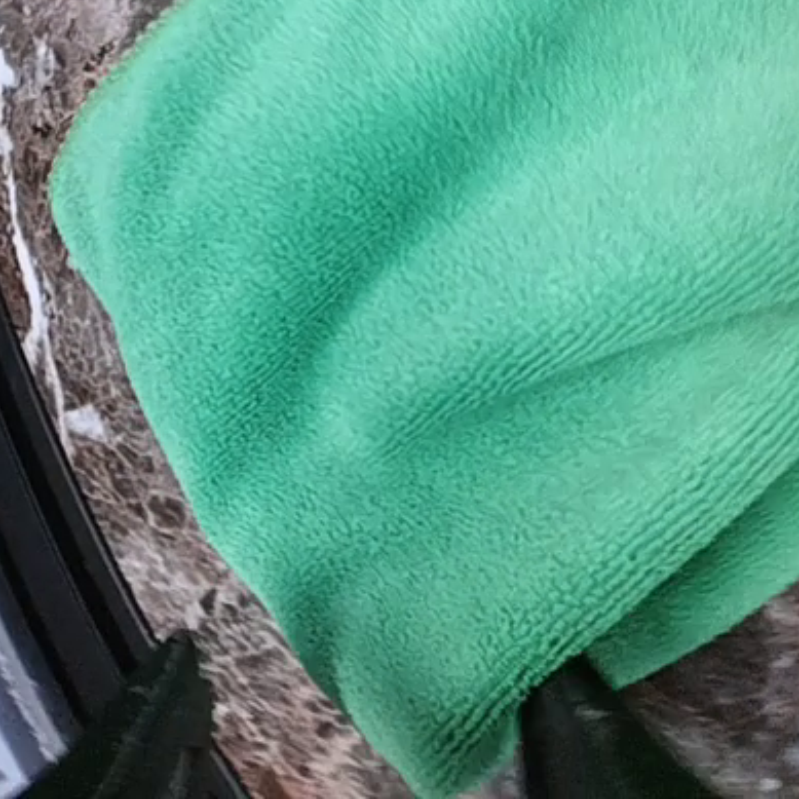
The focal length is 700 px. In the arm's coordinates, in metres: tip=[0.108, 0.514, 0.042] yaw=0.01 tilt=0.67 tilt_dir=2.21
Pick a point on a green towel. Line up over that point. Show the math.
Green towel: at (553, 224)
Where the gripper would land: (376, 655)
Gap right in the image ≈ 0.026 m
Gap up in the image ≈ 0.063 m
Image right, in the arm's axes = (cos(yaw), sin(yaw)) = (cos(0.01), sin(0.01)) = (1.000, 0.010)
Image up, in the arm's axes = (-sin(yaw), cos(yaw)) = (-0.010, 1.000)
Move = gap right * image right + gap up * image up = 0.026 * (1.000, 0.010) + 0.063 * (-0.010, 1.000) = (0.025, 0.063) m
New position = tip + move = (0.108, 0.514) + (0.025, 0.063) = (0.133, 0.577) m
Length of the move = sqrt(0.025^2 + 0.063^2) = 0.068 m
Lined up before the move (within 0.02 m)? 0.068 >= 0.02, so no
